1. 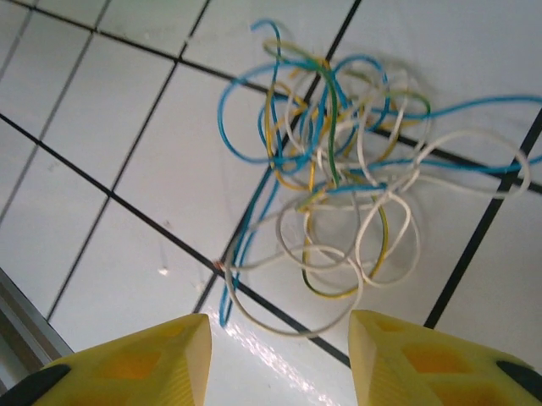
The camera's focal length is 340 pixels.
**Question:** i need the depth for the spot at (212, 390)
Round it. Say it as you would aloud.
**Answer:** seventeen centimetres

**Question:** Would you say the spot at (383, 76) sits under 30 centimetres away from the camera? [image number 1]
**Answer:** yep

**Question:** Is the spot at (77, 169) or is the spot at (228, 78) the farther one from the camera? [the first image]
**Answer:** the spot at (77, 169)

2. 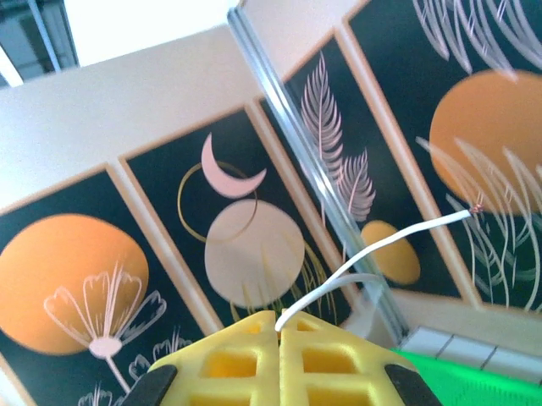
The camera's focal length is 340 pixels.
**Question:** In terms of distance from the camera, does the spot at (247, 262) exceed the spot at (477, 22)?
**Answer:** yep

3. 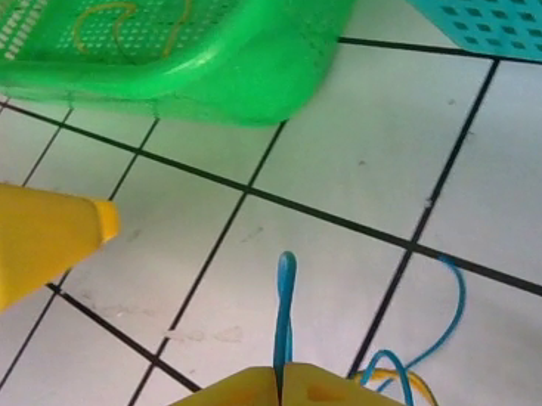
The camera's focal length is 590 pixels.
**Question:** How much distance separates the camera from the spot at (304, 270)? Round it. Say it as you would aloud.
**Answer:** twenty-seven centimetres

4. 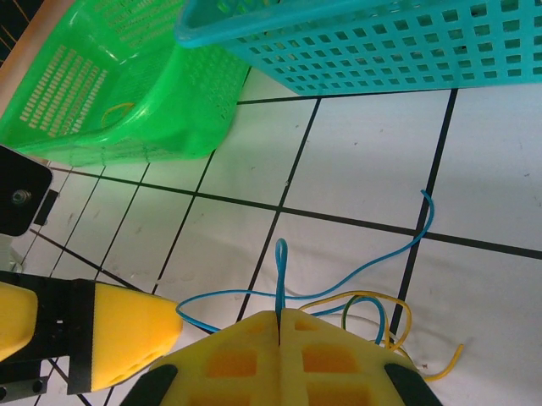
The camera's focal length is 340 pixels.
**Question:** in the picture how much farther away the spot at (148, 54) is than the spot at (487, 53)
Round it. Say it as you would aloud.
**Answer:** thirty-three centimetres

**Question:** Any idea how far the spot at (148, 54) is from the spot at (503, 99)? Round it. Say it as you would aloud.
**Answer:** forty-six centimetres

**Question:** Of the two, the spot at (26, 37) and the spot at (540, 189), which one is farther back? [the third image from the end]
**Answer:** the spot at (26, 37)

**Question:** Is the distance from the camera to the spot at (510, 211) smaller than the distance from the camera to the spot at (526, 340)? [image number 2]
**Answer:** yep

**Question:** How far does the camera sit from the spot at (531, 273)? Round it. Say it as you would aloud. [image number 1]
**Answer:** thirteen centimetres

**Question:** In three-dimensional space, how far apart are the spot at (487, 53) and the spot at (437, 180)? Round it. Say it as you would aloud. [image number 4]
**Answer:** seven centimetres

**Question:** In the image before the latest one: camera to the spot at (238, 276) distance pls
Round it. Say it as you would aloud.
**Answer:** twenty-nine centimetres

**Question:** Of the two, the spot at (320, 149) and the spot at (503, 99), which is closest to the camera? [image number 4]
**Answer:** the spot at (503, 99)

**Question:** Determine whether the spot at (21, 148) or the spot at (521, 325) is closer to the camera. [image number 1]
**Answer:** the spot at (521, 325)

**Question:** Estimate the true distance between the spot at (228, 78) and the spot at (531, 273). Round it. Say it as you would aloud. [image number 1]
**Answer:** eighteen centimetres

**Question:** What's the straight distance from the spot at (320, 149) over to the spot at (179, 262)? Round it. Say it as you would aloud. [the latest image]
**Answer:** fifteen centimetres

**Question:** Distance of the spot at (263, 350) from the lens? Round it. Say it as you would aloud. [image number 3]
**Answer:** twenty-seven centimetres

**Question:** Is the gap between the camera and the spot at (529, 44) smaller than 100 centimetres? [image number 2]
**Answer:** yep

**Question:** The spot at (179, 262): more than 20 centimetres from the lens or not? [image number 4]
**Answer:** yep

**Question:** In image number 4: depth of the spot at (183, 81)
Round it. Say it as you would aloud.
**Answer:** twenty-five centimetres

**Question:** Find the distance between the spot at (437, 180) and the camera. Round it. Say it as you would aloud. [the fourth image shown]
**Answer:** nineteen centimetres

